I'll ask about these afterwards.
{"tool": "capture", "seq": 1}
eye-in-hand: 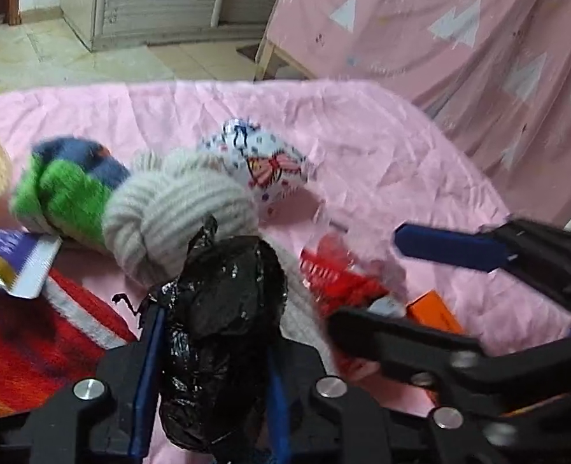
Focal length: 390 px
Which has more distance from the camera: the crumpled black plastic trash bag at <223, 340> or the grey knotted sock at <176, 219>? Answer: The grey knotted sock.
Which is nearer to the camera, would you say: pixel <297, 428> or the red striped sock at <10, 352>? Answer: Pixel <297, 428>.
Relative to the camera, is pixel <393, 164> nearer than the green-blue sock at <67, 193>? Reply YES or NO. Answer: NO.
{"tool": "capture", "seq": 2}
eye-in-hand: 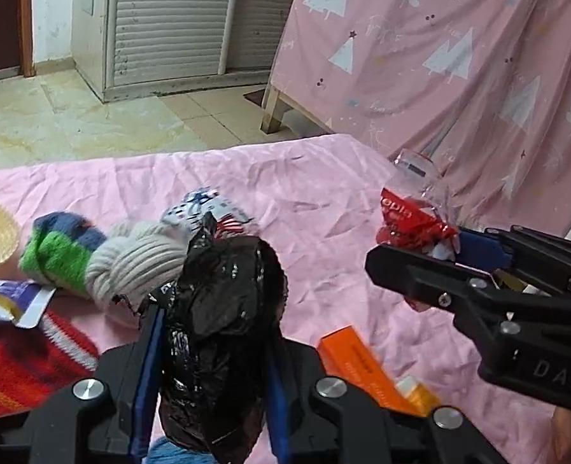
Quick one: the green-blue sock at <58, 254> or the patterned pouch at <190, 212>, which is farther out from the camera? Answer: The patterned pouch.
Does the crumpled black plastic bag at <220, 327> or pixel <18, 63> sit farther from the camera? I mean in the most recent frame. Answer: Pixel <18, 63>.
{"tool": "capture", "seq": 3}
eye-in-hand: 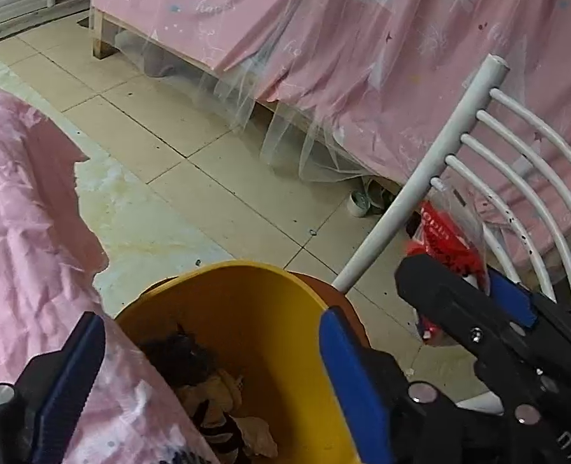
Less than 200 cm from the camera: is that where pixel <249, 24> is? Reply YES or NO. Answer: YES.
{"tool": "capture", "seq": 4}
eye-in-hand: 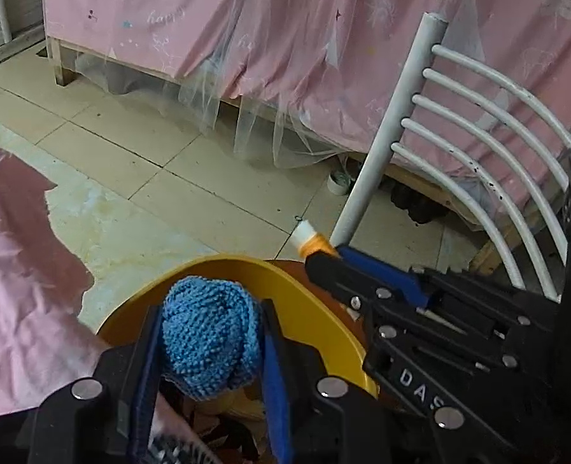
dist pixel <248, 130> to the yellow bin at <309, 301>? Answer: 98.5 cm.
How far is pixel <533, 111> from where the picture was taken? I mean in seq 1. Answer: 115.7 cm.
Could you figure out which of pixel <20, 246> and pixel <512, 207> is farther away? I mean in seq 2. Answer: Pixel <512, 207>.
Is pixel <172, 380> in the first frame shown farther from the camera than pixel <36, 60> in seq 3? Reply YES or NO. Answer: NO.
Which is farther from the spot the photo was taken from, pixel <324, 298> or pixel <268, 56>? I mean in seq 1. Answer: Pixel <268, 56>.
